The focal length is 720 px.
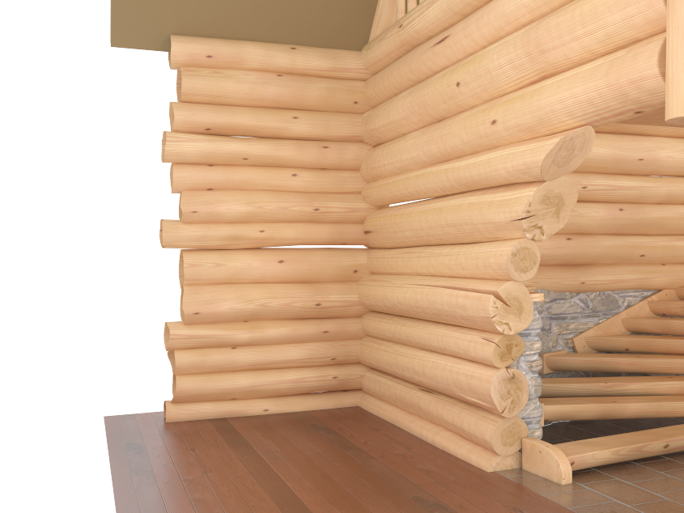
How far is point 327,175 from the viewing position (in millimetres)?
8780

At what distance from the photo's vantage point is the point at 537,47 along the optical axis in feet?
17.8

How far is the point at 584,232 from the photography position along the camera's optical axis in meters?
7.85

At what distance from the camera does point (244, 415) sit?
8415 mm

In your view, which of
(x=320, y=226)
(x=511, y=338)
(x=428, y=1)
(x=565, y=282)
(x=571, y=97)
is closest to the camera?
(x=571, y=97)

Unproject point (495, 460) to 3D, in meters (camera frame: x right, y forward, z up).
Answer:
(1.31, 6.05, -1.74)

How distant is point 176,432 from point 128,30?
14.5ft

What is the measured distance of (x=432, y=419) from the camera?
281 inches

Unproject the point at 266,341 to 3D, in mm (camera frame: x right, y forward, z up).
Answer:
(-895, 8534, -1016)

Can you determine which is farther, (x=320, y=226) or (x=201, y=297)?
(x=320, y=226)

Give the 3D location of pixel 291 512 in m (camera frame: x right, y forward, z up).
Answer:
(-0.37, 5.15, -1.85)

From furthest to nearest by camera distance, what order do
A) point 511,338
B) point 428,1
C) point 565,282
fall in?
point 565,282 → point 428,1 → point 511,338

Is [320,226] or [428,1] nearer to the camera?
[428,1]

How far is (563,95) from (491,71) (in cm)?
107

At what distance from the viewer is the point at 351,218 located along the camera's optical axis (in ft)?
29.1

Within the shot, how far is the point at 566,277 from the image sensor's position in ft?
25.4

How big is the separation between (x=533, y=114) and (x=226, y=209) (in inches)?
159

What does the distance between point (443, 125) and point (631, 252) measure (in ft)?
9.21

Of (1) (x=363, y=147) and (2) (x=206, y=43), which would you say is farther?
(1) (x=363, y=147)

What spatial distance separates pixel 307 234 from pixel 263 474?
3.40 meters

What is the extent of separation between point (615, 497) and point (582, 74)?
313 centimetres

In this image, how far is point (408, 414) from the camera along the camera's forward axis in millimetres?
7686

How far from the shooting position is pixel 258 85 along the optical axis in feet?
27.6
